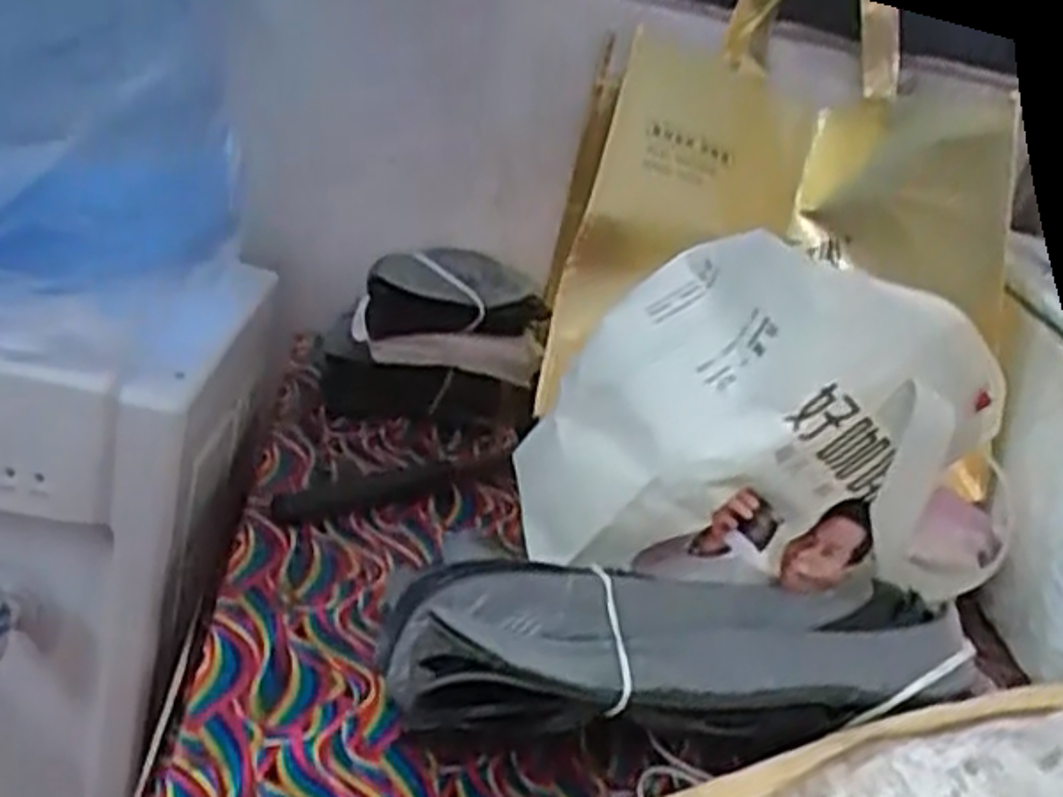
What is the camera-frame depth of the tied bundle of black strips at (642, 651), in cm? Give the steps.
Edge pixels: (378, 643), (977, 669)
True size parallel to the image plane ≈ 29.7 cm
Size in pixels = √((977 - 378)² + (669 - 643)²) = 600 px
Focal length ≈ 1130 px
Depth = focal length × true size / size in pixels = 1130 × 29.7 / 600 = 55.9 cm
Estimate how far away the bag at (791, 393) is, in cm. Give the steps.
Edge pixels: (536, 424), (1001, 421)
True size parallel to the image plane ≈ 26.1 cm
Size in pixels = √((1001 - 536)² + (424 - 421)²) = 465 px
Depth = focal length × true size / size in pixels = 1130 × 26.1 / 465 = 63.4 cm
